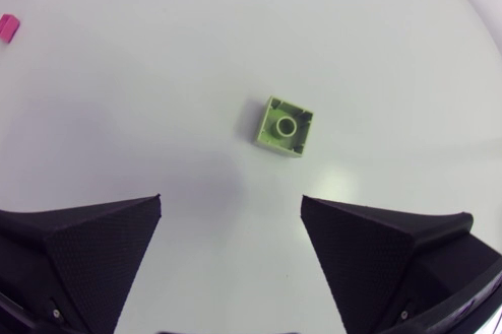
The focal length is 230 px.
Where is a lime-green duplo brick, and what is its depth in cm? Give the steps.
Position in the image: (285, 127)
Opposite edges: (262, 120), (307, 135)
Span in the image = √((307 - 262)² + (135 - 120)²) = 47 px
Real span ≈ 3.3 cm
Distance = focal length × real span / span in the image = 230 × 3.3 / 47 = 16.1 cm
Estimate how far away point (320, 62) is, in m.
0.17
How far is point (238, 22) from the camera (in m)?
0.17
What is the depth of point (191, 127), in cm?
16.2
